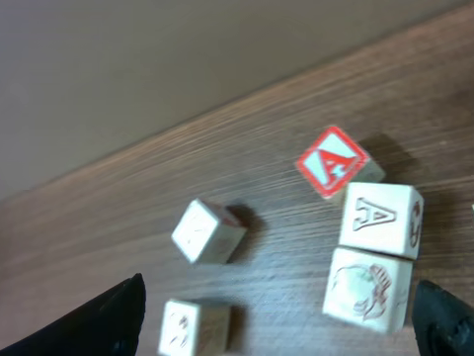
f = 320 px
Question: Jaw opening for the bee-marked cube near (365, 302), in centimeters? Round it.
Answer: About 4cm across.

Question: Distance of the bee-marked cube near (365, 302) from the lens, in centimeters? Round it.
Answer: The camera is 14cm from the bee-marked cube near (365, 302).

